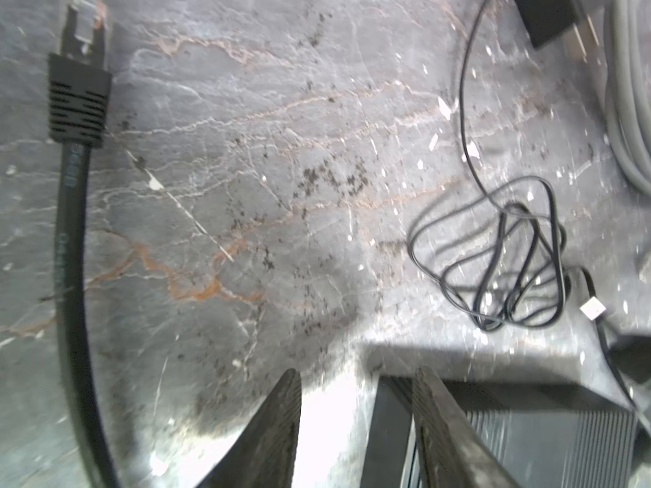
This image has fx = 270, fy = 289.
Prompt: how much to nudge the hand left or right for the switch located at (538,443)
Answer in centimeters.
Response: Something like 8.2 centimeters to the right.

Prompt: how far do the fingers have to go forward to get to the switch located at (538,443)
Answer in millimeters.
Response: About 7 millimeters.

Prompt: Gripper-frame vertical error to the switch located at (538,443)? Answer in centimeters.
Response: It's 4.6 centimeters down.

